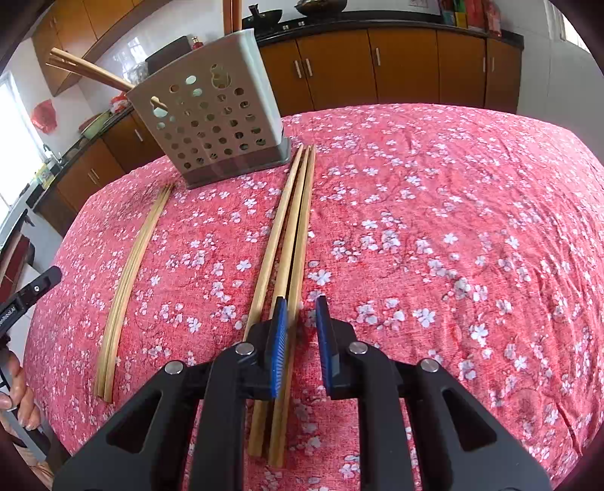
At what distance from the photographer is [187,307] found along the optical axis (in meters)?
0.15

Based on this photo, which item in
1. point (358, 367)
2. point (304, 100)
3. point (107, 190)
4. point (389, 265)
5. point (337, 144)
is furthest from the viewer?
point (304, 100)

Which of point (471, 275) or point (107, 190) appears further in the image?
point (107, 190)

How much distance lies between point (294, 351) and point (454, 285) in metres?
0.10

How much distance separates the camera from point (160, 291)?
0.17 m

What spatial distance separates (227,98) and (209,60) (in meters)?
0.04

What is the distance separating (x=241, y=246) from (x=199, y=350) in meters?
0.08

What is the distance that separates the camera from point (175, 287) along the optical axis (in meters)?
0.17

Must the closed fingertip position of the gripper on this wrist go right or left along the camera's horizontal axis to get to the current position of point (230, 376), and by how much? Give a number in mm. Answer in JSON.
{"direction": "left", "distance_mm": 23}

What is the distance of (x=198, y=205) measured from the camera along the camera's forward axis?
9.00 inches

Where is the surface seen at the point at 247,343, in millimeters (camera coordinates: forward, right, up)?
(80, -20, -36)

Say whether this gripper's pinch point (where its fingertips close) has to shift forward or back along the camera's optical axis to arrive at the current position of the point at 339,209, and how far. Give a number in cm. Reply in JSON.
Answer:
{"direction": "forward", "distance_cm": 4.8}

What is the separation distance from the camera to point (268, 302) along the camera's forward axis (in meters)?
0.14

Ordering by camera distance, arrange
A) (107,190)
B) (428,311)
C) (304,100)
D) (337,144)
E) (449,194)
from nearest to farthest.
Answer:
(428,311) → (449,194) → (337,144) → (107,190) → (304,100)

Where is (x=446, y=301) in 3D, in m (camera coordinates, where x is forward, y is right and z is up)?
(0.115, 0.084, -0.033)

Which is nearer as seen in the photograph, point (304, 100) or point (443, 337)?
point (443, 337)

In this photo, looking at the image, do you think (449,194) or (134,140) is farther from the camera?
(134,140)

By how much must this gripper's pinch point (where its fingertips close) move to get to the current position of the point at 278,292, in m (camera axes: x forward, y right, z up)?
(0.014, -0.016, 0.007)

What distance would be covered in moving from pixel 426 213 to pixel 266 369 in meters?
0.15

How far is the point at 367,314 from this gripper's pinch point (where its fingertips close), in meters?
0.04

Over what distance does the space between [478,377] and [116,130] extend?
198.7cm

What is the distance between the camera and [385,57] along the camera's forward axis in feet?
2.93

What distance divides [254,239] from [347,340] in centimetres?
11.7

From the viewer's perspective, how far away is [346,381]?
0.214 feet

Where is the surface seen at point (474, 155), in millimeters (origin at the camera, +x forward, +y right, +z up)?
(183, 182, 95)

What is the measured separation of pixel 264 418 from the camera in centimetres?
9.9

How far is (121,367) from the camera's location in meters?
0.13
